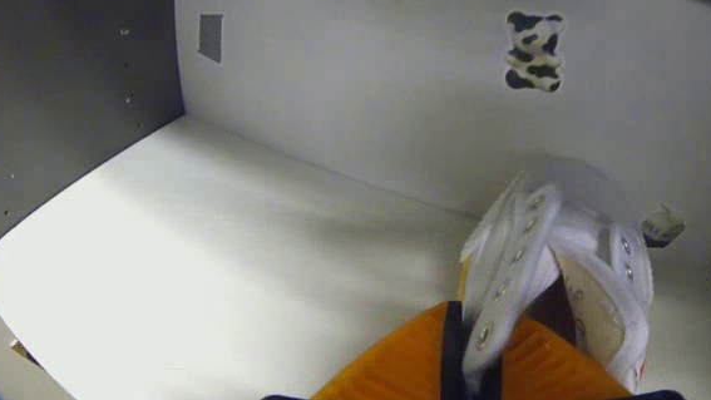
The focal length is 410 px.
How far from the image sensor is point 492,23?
0.606 feet

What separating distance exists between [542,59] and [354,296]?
0.187 meters

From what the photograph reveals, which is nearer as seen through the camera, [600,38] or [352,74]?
[600,38]

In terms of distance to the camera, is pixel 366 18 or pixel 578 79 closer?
pixel 578 79

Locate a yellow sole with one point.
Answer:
(464,278)

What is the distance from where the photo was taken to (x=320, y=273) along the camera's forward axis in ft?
0.799

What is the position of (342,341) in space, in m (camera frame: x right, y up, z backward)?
(-0.011, -0.088, -0.207)

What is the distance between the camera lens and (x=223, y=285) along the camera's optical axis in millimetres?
232

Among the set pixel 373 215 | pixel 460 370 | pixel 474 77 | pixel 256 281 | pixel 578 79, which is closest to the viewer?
pixel 460 370

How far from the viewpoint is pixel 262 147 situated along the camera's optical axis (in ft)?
1.119

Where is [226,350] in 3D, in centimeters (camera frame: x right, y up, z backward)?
(-7.5, -9.5, -19.7)

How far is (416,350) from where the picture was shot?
0.388 feet

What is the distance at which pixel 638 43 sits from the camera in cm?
15.1

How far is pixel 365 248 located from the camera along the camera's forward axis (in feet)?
0.860

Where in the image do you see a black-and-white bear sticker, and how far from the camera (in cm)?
[533,52], 18.5 cm

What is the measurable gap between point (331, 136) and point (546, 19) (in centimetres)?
17.8

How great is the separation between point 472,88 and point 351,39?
0.084 metres

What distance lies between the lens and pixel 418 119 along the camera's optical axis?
250 millimetres

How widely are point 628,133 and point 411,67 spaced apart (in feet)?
0.457
